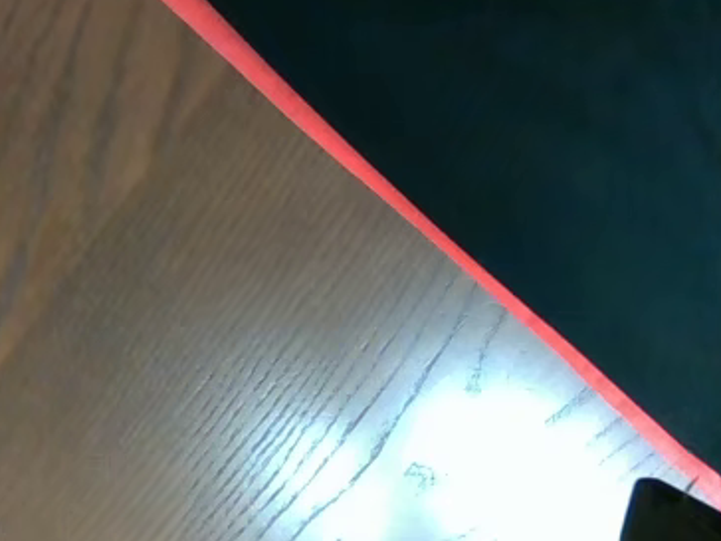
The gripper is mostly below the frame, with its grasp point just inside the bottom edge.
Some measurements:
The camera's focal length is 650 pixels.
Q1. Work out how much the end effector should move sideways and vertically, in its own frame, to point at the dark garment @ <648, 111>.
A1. You'd move 14.1 centimetres to the right and 3.3 centimetres up.

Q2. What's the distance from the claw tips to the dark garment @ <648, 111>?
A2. Estimated at 24.6 centimetres.

